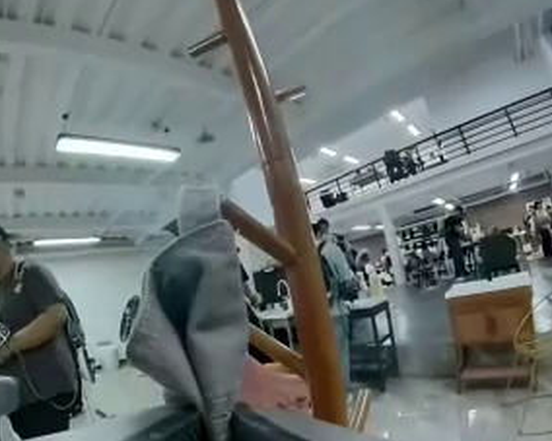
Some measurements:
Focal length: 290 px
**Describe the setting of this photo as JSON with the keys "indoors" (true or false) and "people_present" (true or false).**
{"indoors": true, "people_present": true}

**Guess how far the spot at (218, 131) is from the lens. Report lengths in metres.**
Roughly 3.59 metres

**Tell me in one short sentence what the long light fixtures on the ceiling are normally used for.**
They are used to light up the room.

**Tell me how far it is between the spot at (70, 67) and the wooden coat stand at (275, 150). Report lengths in metres.**
Roughly 2.62 metres

**what is distance of the wooden coat stand at (275, 150) to the camera
Report lengths in metres.**
Roughly 0.26 metres

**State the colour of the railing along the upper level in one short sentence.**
The railing is black.

